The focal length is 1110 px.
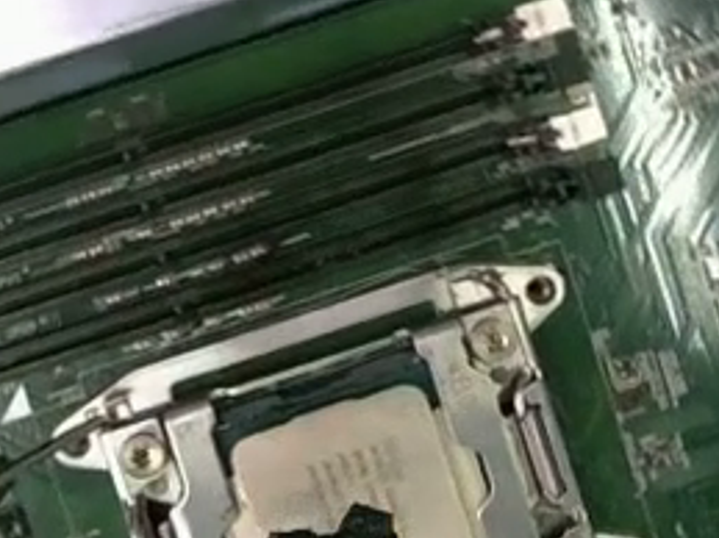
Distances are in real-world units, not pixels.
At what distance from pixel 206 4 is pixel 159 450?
16.0cm

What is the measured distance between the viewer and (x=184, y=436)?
0.209 metres

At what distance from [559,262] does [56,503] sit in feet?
0.357

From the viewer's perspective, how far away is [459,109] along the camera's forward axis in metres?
0.212

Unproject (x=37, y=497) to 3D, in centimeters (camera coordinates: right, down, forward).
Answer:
(-6.3, 4.5, 21.6)

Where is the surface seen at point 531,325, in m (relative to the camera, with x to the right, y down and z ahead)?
(0.033, 0.011, 0.221)

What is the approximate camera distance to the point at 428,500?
216 mm

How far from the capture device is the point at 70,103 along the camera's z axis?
206 mm

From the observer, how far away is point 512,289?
21.9cm

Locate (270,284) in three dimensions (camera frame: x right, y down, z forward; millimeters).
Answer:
(-17, 3, 213)

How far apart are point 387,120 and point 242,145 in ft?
0.092

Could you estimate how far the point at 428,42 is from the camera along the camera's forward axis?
0.210 meters

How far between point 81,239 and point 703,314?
0.123 meters

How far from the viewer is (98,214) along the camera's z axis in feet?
0.683

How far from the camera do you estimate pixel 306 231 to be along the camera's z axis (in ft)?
0.698

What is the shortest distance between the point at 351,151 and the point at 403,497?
6.6 centimetres

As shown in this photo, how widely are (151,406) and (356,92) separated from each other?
72 millimetres

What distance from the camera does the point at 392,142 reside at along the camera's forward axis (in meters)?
0.212
